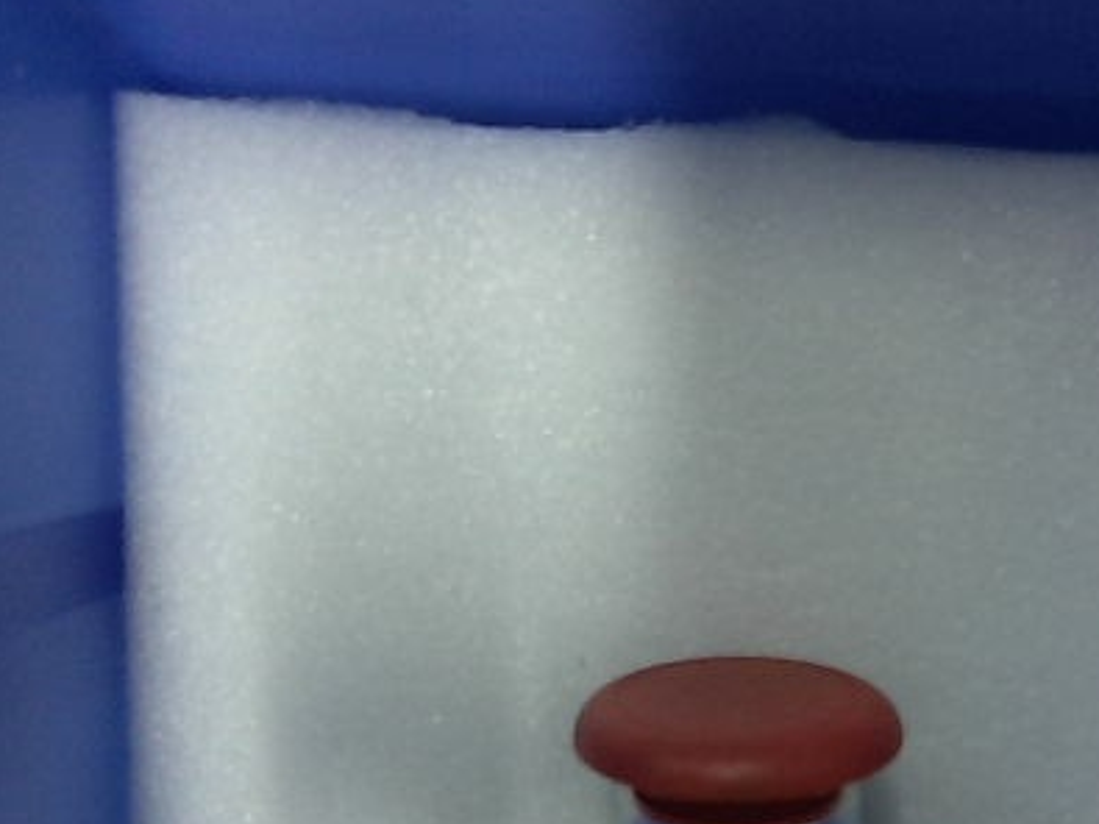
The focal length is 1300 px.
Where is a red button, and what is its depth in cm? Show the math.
Location: (730, 741)
Opposite edges: (577, 741), (900, 741)
Apparent size = 900 - 577 = 323 px
True size: about 4.2 cm
Distance from the camera = focal length * true size / apparent size = 1300 * 4.2 / 323 = 16.9 cm
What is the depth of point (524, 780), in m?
0.19
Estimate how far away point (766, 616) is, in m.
0.18
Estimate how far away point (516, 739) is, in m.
0.18
